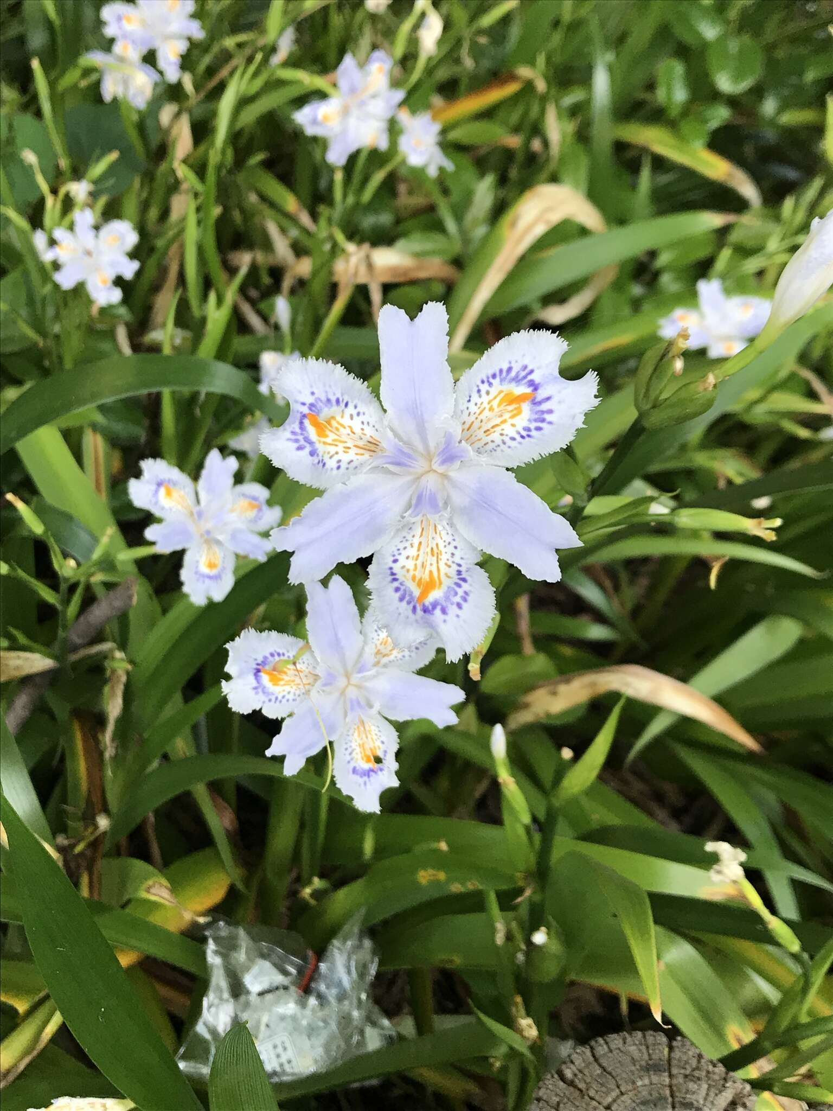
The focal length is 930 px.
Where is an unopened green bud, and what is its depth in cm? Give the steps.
Position in the image: (725, 522)
Opposite edges: (671, 517), (776, 527)
Size in pixels = √((776 − 671)² + (527 − 517)²) = 105 px
Actual size ≈ 1.9 cm
Depth = focal length × actual size / size in pixels = 930 × 1.9 / 105 = 16.8 cm
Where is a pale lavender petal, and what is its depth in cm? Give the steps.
Position in the image: (417, 374)
Opposite edges: (401, 309), (423, 450)
Size in pixels = √((423 − 401)² + (450 − 309)²) = 143 px
Actual size ≈ 2.3 cm
Depth = focal length × actual size / size in pixels = 930 × 2.3 / 143 = 15.0 cm
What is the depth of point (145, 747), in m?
0.220
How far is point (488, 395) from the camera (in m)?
0.150
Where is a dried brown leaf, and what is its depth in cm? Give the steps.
Position in the image: (631, 688)
Opposite edges: (531, 690), (753, 736)
Size in pixels = √((753 − 531)² + (736 − 690)²) = 227 px
Actual size ≈ 5.8 cm
Depth = focal length × actual size / size in pixels = 930 × 5.8 / 227 = 23.8 cm
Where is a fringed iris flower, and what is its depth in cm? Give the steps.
Position in the image: (428, 472)
Opposite edges: (375, 606), (518, 332)
Size in pixels = √((518 − 375)² + (606 − 332)²) = 309 px
Actual size ≈ 5.0 cm
Depth = focal length × actual size / size in pixels = 930 × 5.0 / 309 = 15.0 cm
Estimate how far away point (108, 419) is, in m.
0.275
